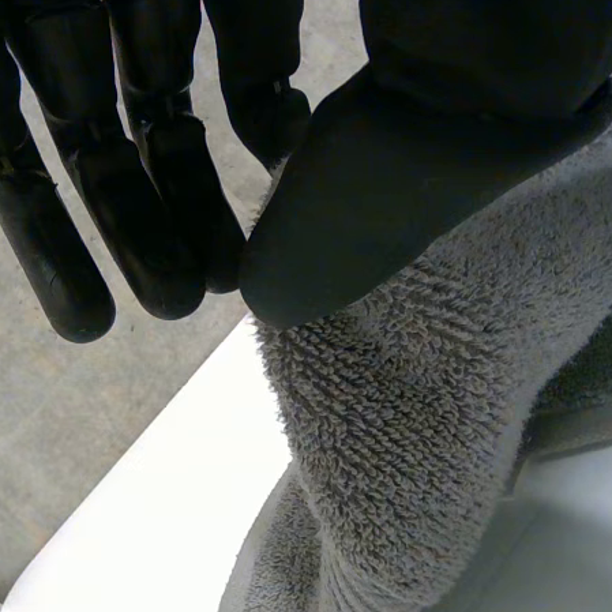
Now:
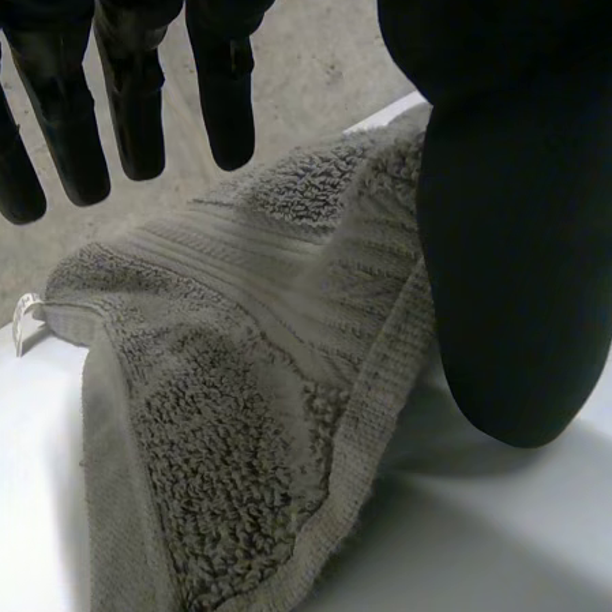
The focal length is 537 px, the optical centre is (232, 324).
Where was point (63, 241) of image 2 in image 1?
[171, 345]
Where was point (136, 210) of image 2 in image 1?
[221, 299]
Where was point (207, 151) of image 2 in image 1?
hidden
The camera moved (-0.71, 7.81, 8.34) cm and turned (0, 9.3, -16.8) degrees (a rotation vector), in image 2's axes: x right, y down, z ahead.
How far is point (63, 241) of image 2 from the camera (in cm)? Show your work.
Match in image 1: (171, 345)
Lens distortion: small
Without the rotation = (171, 345) rotated by (0, -9.3, 16.8) degrees = (78, 314)
Disparity in y = 314 − 241 = 73 px
Pixels from centre = 314 − 324 = -10 px
Depth = (focal length × move down − pixels from centre × move ahead) ÷ disparity = (537 × 7.81 − (-10) × 8.34) ÷ 73 = (4193.97 − (-83.4)) ÷ 73 = 4277.37 ÷ 73 = 58.6 cm
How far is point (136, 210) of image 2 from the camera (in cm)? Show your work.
Match in image 1: (221, 299)
Lens distortion: small
Without the rotation = (221, 299) rotated by (0, -9.3, 16.8) degrees = (142, 284)
Disparity in y = 284 − 210 = 74 px
Pixels from centre = 284 − 324 = -40 px
Depth = (focal length × move down − pixels from centre × move ahead) ÷ disparity = (537 × 7.81 − (-40) × 8.34) ÷ 74 = (4193.97 − (-333.6)) ÷ 74 = 4527.57 ÷ 74 = 61.2 cm
